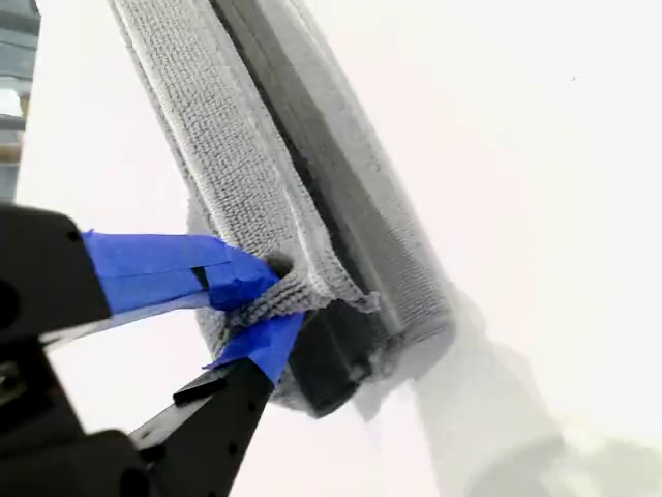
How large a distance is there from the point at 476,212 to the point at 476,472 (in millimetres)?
89

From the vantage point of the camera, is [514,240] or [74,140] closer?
[514,240]

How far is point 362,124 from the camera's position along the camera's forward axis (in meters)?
0.17

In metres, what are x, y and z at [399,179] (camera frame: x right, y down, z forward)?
(0.023, -0.024, 0.164)

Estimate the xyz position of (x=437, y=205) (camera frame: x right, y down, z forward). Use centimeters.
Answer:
(3.5, -1.4, 15.9)

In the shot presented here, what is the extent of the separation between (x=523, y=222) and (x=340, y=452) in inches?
5.07

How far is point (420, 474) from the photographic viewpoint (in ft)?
0.58

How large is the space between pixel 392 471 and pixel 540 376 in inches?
3.04

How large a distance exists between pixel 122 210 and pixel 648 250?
0.31 metres

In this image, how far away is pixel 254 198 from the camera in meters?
0.14

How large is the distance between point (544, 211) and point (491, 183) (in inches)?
0.71

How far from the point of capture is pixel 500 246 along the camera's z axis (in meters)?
0.15

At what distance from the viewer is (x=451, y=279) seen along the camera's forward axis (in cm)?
15.8

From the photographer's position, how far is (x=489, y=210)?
0.15m

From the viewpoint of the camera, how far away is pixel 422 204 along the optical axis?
0.16 meters

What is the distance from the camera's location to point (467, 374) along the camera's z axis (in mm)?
159

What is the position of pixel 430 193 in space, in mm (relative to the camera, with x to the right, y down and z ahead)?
(33, -19, 160)

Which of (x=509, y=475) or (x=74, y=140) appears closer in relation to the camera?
(x=509, y=475)

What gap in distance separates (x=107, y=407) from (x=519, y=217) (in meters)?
0.38

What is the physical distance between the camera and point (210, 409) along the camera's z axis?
8.6 centimetres
